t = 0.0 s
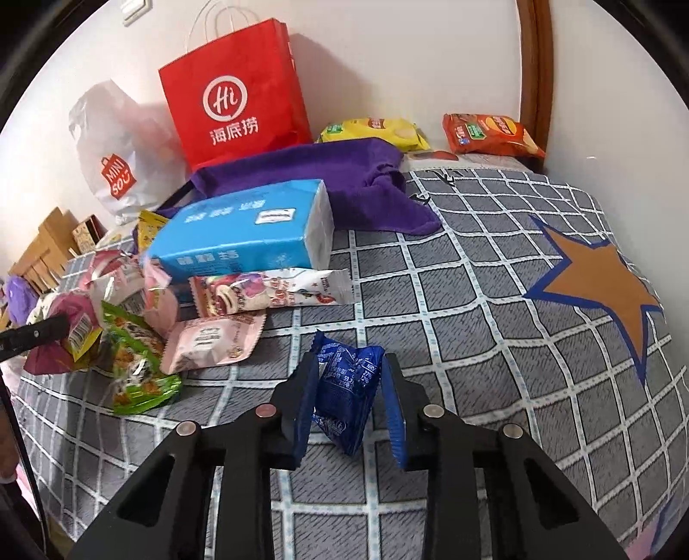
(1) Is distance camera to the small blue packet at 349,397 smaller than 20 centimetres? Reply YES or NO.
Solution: YES
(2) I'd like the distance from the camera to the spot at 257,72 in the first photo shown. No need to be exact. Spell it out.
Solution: Twenty-nine centimetres
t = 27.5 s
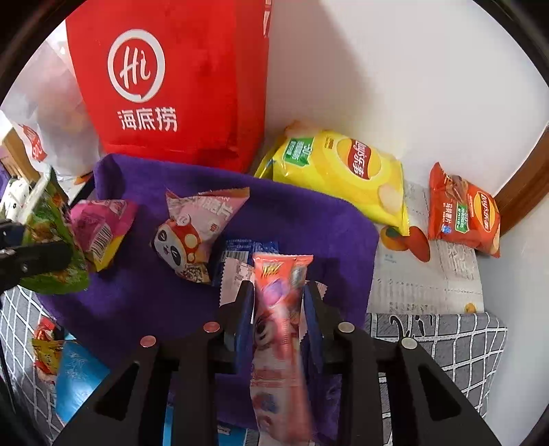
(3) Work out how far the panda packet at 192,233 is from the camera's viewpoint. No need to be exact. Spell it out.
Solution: Fifteen centimetres
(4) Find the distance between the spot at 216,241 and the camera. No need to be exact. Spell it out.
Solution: Eighteen centimetres
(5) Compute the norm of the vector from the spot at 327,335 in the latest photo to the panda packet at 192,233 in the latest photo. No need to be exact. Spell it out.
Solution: Twelve centimetres
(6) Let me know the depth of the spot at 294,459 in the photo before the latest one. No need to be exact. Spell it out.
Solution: Six centimetres
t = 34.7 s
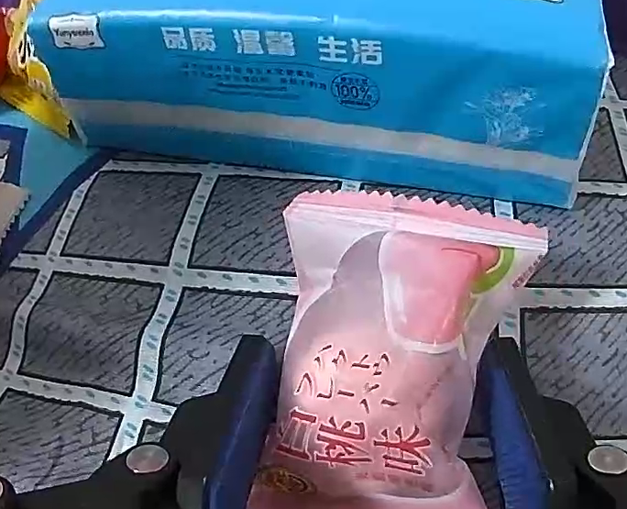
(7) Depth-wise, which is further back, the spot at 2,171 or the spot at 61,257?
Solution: The spot at 2,171
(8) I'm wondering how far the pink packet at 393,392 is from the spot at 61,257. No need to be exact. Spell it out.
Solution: Eleven centimetres
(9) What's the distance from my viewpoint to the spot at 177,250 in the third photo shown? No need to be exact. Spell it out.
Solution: Fifteen centimetres
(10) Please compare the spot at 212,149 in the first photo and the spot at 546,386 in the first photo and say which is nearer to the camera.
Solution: The spot at 546,386 in the first photo
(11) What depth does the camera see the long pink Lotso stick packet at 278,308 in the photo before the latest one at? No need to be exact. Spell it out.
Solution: Ten centimetres
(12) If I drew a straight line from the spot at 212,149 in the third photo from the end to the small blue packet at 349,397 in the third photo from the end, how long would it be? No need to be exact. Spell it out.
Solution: Forty-eight centimetres
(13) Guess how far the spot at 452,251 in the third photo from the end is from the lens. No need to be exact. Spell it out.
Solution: Twenty centimetres
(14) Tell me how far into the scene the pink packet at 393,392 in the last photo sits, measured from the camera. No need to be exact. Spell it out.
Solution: Ten centimetres
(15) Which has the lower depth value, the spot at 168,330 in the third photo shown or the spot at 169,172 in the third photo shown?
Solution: The spot at 168,330 in the third photo shown
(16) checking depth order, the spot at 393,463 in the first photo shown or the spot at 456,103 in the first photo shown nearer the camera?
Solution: The spot at 393,463 in the first photo shown
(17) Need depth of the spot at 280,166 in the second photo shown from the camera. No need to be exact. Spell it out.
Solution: Twenty-one centimetres
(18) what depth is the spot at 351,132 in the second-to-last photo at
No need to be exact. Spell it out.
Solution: Twenty-six centimetres
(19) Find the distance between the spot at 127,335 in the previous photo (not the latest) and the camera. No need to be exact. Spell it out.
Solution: Fourteen centimetres
